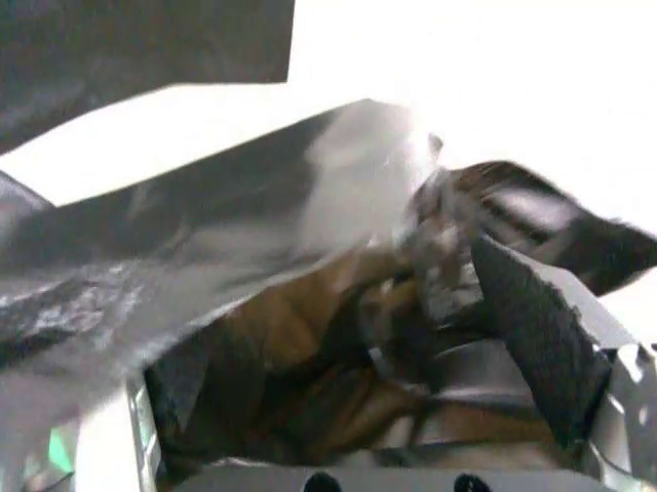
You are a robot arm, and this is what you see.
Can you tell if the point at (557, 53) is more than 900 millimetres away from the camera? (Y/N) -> N
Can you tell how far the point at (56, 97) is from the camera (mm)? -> 283 millimetres
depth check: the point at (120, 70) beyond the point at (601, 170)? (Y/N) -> N
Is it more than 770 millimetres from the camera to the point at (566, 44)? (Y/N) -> N
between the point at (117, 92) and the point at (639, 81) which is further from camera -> The point at (639, 81)
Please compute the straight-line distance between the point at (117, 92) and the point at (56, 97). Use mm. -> 53 millimetres
